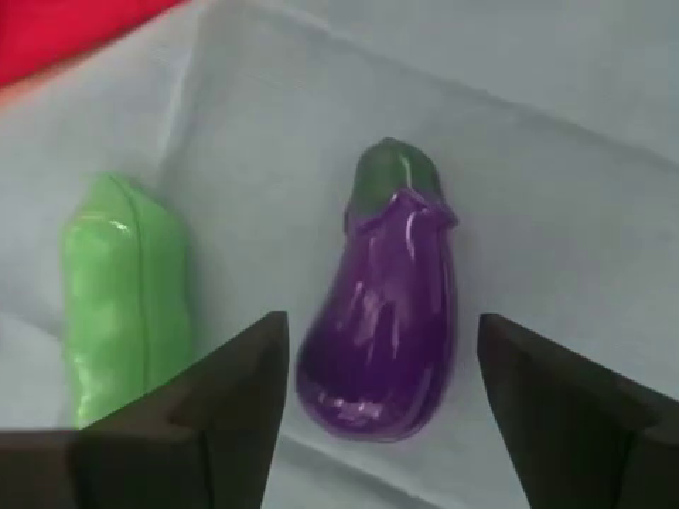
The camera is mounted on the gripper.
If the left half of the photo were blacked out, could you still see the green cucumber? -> No.
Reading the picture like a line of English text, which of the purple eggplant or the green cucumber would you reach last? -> The purple eggplant.
